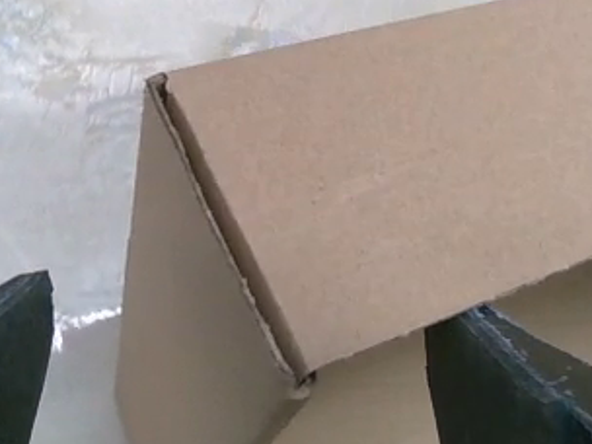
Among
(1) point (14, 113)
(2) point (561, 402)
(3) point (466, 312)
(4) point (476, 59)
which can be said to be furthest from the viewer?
(1) point (14, 113)

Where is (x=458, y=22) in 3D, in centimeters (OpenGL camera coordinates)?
(3.4, 4.2, -15.7)

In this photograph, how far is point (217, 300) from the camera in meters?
0.139

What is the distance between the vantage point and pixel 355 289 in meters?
0.124

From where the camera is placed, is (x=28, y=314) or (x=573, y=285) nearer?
(x=28, y=314)

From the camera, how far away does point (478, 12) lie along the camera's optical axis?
15.9 centimetres

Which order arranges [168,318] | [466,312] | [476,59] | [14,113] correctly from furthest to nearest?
1. [14,113]
2. [168,318]
3. [476,59]
4. [466,312]

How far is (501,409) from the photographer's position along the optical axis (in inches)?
4.07

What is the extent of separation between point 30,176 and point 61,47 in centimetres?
5.8

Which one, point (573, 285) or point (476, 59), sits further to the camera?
point (573, 285)

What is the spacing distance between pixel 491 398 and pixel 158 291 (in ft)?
0.293

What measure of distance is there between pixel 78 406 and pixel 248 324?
0.172 metres

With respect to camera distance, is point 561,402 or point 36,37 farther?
point 36,37

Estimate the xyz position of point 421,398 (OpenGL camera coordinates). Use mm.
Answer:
(52, -72, -319)

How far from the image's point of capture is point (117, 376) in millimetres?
260

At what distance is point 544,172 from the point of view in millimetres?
143

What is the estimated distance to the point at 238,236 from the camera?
125 mm

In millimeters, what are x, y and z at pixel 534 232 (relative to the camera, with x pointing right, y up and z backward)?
(42, -2, -136)

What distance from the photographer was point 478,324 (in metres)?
0.119

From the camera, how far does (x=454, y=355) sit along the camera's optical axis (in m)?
0.127

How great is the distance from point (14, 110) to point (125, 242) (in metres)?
0.069

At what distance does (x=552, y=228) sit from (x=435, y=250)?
24 millimetres

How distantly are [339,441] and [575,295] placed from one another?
0.134m
